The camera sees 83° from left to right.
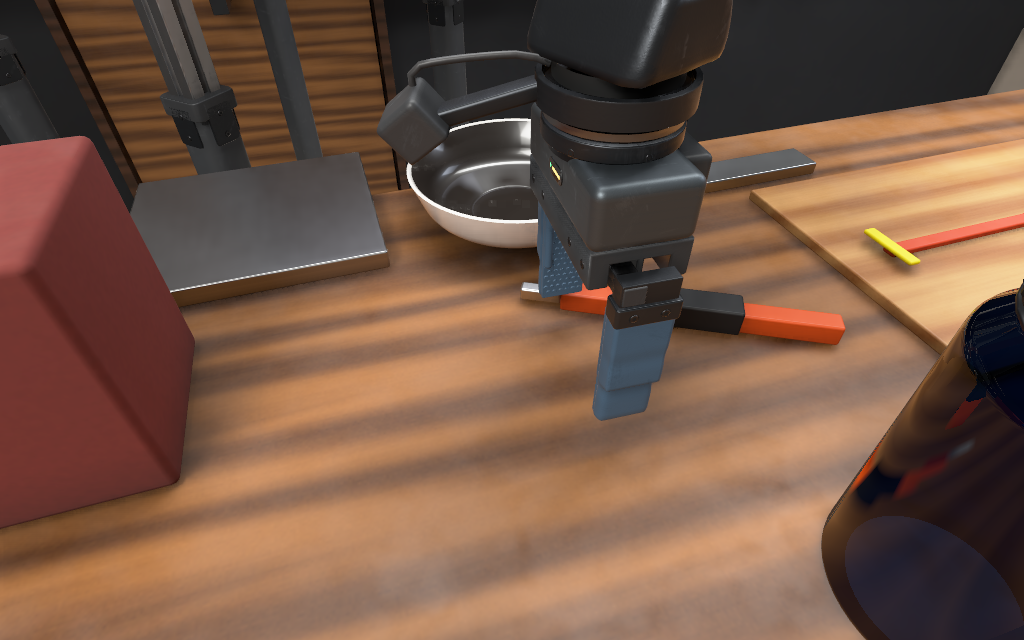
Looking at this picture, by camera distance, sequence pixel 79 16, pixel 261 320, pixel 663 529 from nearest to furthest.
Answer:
pixel 663 529, pixel 261 320, pixel 79 16

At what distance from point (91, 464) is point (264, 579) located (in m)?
0.103

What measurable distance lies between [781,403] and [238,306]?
0.378 meters

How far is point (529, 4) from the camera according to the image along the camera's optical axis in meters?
1.937

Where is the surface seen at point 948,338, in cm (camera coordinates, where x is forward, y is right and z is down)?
(38.3, 28.9, 1.2)

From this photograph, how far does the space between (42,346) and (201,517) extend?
4.57 inches

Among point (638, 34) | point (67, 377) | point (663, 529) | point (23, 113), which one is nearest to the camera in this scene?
point (638, 34)

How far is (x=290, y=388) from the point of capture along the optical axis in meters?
0.366

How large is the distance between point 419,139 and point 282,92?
117.7 cm

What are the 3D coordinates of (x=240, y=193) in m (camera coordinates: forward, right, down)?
(0.515, -0.241, -0.112)

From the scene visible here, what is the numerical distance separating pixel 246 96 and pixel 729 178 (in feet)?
5.600

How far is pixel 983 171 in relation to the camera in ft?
1.808

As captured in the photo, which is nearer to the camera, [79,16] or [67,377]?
[67,377]

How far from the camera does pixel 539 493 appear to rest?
310 mm

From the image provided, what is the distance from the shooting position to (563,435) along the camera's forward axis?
1.110 ft

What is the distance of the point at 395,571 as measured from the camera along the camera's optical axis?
11.00 inches

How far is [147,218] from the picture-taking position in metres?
0.485

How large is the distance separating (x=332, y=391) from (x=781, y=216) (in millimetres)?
393

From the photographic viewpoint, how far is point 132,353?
0.289 m

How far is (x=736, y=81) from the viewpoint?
7.832 ft

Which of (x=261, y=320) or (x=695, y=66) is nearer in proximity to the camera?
(x=695, y=66)

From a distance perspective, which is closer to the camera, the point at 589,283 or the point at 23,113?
the point at 589,283

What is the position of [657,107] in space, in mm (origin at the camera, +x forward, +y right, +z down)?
(219, 55, -80)
